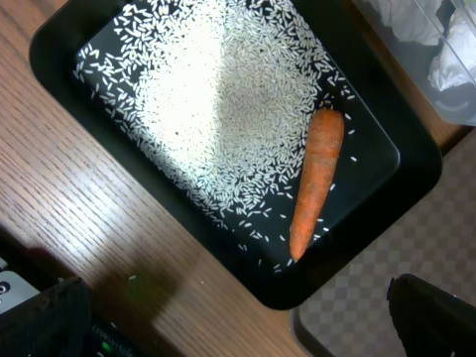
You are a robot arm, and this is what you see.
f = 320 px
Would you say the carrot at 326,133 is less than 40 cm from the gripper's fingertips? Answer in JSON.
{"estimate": true}
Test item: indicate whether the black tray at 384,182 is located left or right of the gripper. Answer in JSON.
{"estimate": "right"}
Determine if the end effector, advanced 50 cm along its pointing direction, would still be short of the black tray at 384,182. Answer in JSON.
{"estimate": false}
